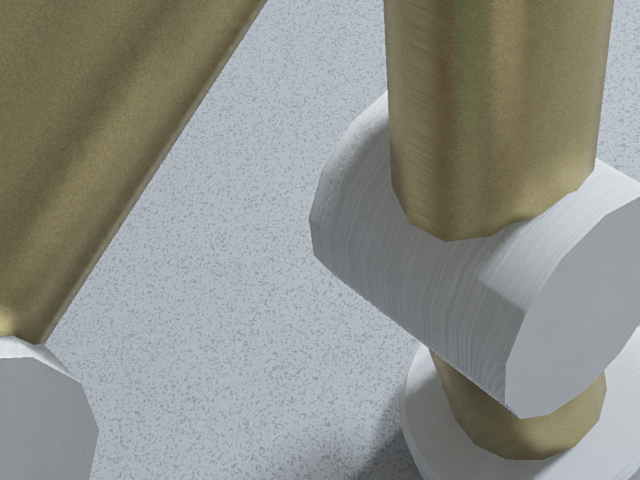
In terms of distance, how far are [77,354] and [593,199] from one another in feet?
1.298

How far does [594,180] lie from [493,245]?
0.151 ft

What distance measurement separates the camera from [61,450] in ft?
1.096

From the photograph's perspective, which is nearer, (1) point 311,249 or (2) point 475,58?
(2) point 475,58

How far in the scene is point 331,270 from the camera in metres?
0.494

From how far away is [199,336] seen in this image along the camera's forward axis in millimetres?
694

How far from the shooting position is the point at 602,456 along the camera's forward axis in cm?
54.7

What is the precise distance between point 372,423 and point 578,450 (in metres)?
0.123

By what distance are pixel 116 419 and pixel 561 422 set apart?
0.273m

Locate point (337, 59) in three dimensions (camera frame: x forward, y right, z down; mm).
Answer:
(798, 12, -125)

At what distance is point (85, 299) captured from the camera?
734 millimetres

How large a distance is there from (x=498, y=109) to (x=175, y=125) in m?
0.122

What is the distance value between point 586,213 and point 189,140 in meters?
0.428

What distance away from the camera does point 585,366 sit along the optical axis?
46.6cm

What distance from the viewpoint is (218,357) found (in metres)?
0.681

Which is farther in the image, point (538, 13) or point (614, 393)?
point (614, 393)

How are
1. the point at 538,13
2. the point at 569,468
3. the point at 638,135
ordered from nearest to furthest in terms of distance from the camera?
the point at 538,13
the point at 569,468
the point at 638,135

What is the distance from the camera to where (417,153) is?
0.410 metres

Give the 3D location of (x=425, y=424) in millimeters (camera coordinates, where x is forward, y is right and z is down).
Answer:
(581, 53, 93)

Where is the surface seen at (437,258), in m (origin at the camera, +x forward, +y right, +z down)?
(0.430, 0.044, 0.007)

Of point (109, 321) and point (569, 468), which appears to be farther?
point (109, 321)

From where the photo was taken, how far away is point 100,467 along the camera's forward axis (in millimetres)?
659

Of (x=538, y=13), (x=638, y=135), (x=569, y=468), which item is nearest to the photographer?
(x=538, y=13)
